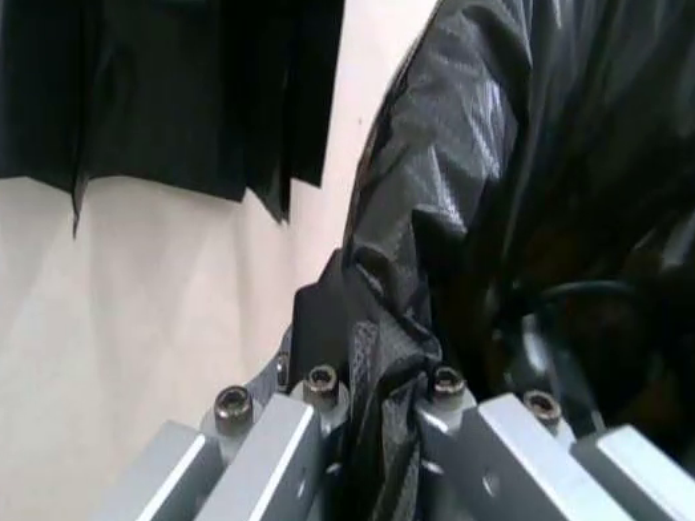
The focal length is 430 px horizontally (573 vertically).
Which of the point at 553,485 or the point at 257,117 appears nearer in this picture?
the point at 553,485

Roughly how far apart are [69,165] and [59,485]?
0.253m

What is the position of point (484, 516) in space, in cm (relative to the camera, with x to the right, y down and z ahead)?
(2.5, 3.6, 8.2)

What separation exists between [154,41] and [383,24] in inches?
9.50

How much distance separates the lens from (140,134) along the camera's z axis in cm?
35.4

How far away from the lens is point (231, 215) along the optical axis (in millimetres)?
442

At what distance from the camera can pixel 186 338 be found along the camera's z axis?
0.451 metres

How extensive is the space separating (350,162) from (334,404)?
0.415 metres

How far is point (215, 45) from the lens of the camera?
355 mm

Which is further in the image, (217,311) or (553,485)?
(217,311)

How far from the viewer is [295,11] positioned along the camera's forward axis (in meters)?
0.357

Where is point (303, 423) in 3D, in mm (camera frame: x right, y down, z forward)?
(-8, 23, 80)

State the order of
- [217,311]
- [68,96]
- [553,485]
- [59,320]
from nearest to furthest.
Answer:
1. [553,485]
2. [68,96]
3. [59,320]
4. [217,311]

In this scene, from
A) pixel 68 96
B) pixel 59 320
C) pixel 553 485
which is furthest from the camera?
pixel 59 320

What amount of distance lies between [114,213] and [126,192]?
0.018 m

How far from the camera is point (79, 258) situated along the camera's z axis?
36.9 cm

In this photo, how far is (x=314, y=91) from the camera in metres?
0.390

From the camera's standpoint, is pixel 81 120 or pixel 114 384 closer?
pixel 81 120

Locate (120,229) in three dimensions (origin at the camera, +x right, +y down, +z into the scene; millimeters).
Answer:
(-209, -21, 383)

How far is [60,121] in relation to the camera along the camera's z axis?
31.5cm

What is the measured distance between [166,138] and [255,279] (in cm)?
15.6

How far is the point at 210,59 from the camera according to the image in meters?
0.358

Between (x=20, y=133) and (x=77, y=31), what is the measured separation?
0.070 metres
